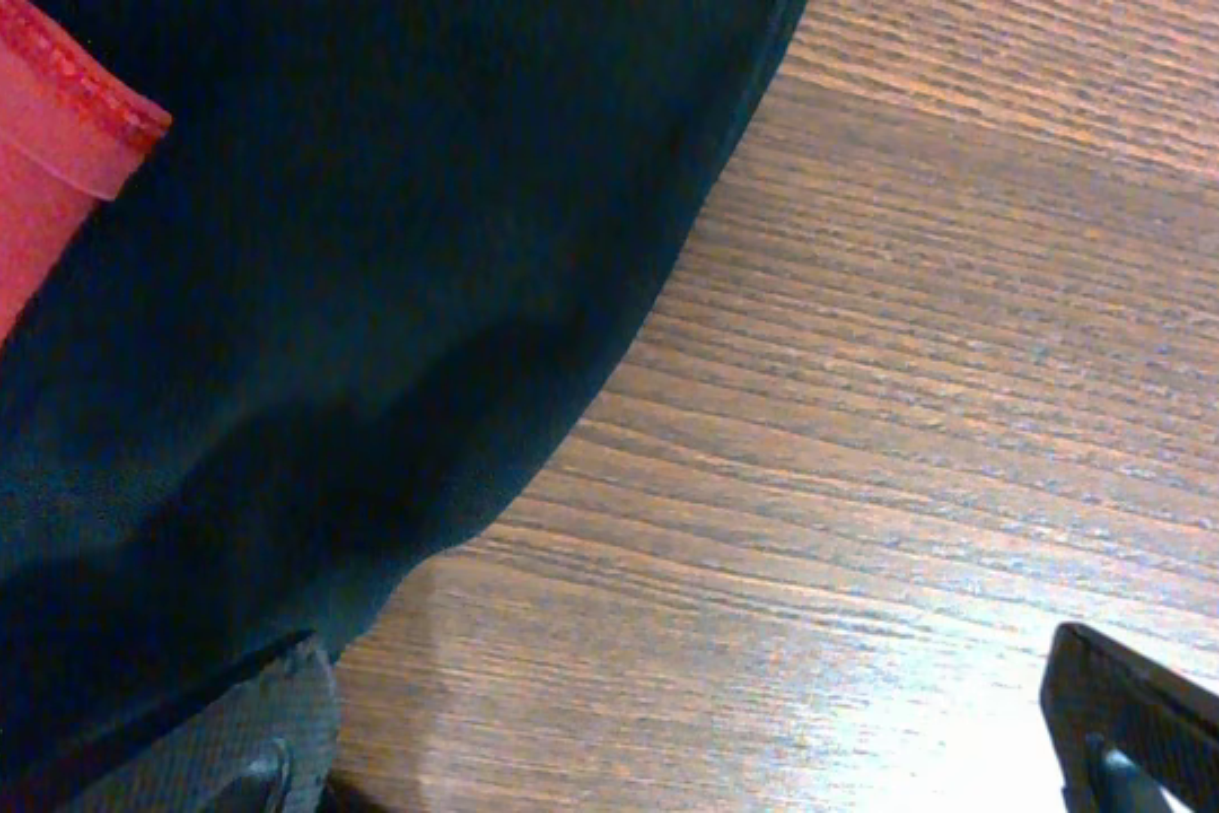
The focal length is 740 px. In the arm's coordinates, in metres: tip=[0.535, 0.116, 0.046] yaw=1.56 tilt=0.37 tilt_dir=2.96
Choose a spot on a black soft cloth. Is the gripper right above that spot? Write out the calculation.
Black soft cloth: pixel (328, 326)
Where the gripper would land: (672, 555)
Error right in the image ≈ -0.060 m
Error up in the image ≈ 0.044 m
Image right, in the arm's axes = (cos(yaw), sin(yaw)) = (cos(1.56), sin(1.56)) = (0.011, 1.000)
Image up, in the arm's axes = (-sin(yaw), cos(yaw)) = (-1.000, 0.011)
Move = error right × image right + error up × image up = -0.060 × (0.011, 1.000) + 0.044 × (-1.000, 0.011) = (-0.045, -0.060) m
Target = tip + move = (0.535, 0.116) + (-0.045, -0.060) = (0.490, 0.056) m
Length of the move = √((-0.045)² + (-0.060)²) = 0.075 m
Lined up (within 0.02 m)? 0.075 ≥ 0.02, so no
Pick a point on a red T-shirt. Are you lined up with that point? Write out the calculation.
Red T-shirt: pixel (68, 132)
Where the gripper would land: (672, 555)
Error right in the image ≈ -0.087 m
Error up in the image ≈ 0.071 m
Image right, in the arm's axes = (cos(yaw), sin(yaw)) = (cos(1.56), sin(1.56)) = (0.011, 1.000)
Image up, in the arm's axes = (-sin(yaw), cos(yaw)) = (-1.000, 0.011)
Move = error right × image right + error up × image up = -0.087 × (0.011, 1.000) + 0.071 × (-1.000, 0.011) = (-0.072, -0.086) m
Target = tip + move = (0.535, 0.116) + (-0.072, -0.086) = (0.463, 0.030) m
Length of the move = √((-0.072)² + (-0.086)²) = 0.112 m
Lined up (within 0.02 m)? 0.112 ≥ 0.02, so no
